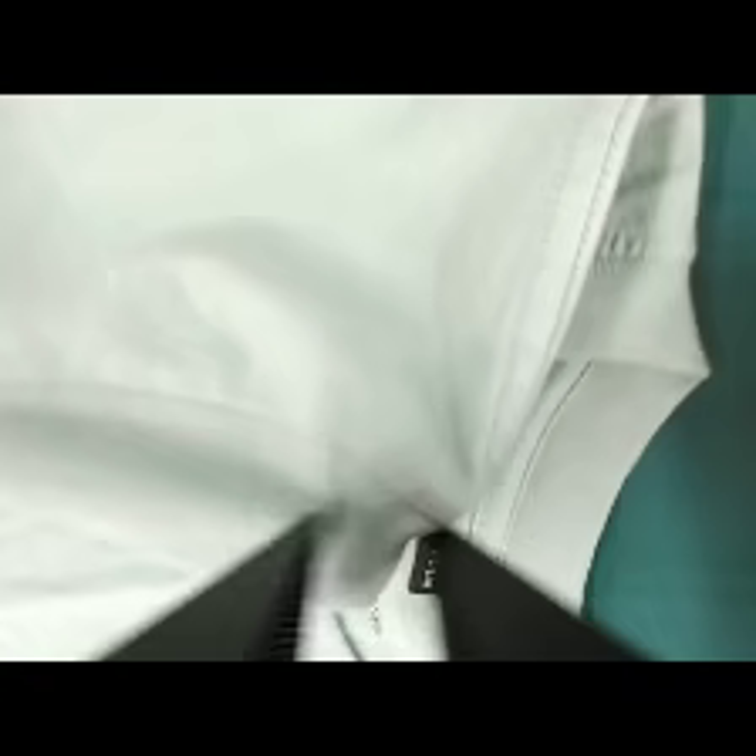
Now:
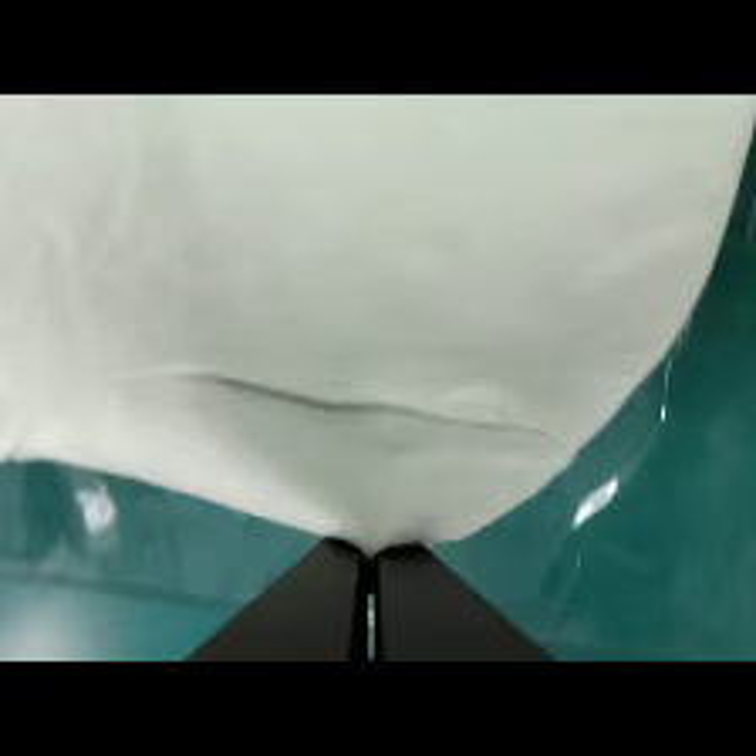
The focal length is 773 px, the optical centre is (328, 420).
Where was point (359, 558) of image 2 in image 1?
on the gripper
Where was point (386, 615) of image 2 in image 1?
on the gripper
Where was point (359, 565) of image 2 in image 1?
on the gripper
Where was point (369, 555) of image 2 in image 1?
on the gripper
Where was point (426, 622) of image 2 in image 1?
on the gripper
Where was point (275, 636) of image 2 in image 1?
on the gripper
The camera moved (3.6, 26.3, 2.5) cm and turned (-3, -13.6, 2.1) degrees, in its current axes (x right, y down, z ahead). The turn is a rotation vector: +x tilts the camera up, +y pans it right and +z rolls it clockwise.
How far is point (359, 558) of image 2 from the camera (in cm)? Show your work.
In image 1: it moves with the camera, so can't triangulate
Estimated depth ≈ 14.3 cm
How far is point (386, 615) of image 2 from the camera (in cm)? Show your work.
In image 1: it moves with the camera, so can't triangulate
Estimated depth ≈ 12.4 cm
